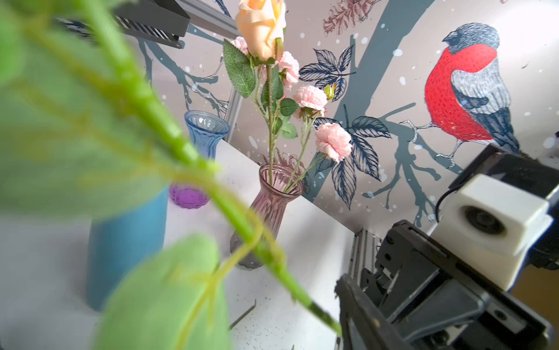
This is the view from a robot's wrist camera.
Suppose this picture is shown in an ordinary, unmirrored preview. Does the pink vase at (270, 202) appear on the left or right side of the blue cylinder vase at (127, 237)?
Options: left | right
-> right
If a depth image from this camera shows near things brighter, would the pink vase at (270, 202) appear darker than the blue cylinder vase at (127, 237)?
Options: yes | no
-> yes
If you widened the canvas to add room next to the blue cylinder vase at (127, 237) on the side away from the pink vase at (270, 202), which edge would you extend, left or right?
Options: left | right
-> left
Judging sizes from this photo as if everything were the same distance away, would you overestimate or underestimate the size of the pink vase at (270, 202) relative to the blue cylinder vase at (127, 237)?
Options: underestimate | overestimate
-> underestimate
